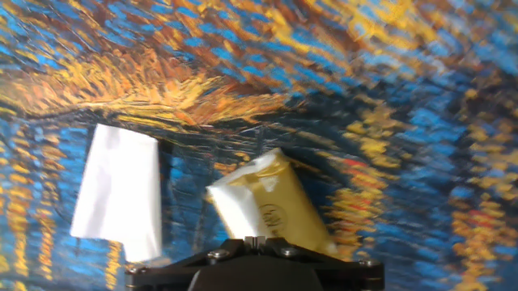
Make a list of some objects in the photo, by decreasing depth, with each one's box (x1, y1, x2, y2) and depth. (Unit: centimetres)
1. white paper: [70, 124, 162, 262], 41.7 cm
2. gold packet: [207, 149, 338, 255], 35.1 cm

